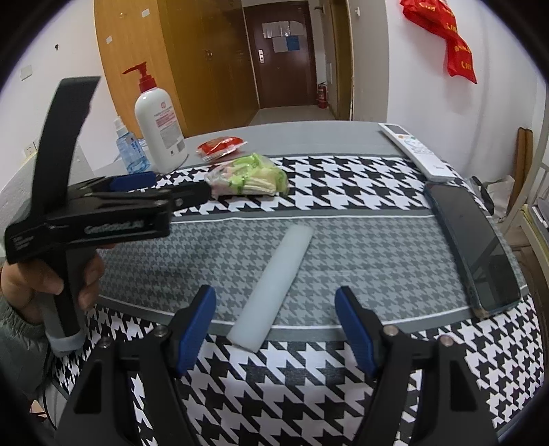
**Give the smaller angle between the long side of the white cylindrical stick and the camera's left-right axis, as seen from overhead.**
65 deg

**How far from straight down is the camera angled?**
46 deg

